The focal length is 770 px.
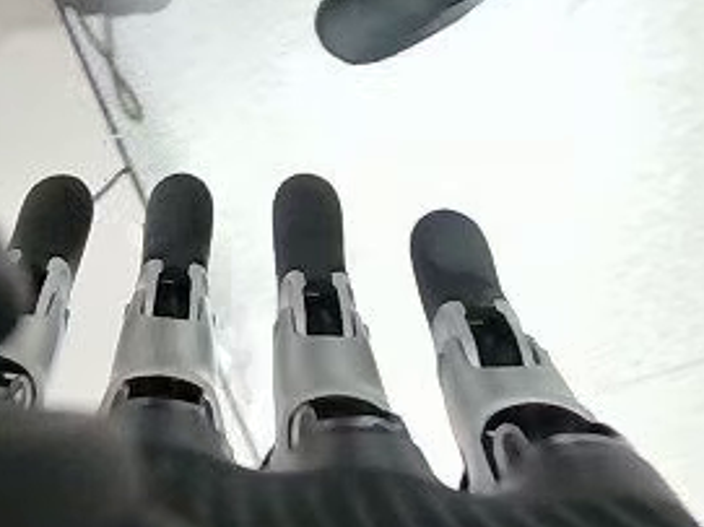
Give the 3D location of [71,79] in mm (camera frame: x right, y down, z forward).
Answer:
(-168, -112, 440)

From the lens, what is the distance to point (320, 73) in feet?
1.858

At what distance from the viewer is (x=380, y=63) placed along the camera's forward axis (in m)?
0.572

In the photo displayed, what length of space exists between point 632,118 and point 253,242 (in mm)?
283

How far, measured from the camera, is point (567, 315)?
2.091ft

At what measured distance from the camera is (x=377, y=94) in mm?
577

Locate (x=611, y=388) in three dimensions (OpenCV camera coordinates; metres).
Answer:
(0.188, 0.091, 0.656)

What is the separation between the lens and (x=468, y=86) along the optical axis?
0.583 metres

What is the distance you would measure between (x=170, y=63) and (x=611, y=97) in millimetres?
315

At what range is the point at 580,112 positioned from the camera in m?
0.597

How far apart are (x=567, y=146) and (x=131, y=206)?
0.322m

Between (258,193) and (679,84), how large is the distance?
0.302 meters

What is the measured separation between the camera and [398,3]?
51.9 centimetres

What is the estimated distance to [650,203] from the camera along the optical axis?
62.0 centimetres

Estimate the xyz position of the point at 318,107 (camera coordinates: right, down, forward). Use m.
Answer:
(-0.024, -0.116, 0.574)

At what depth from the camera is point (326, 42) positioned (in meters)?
0.543
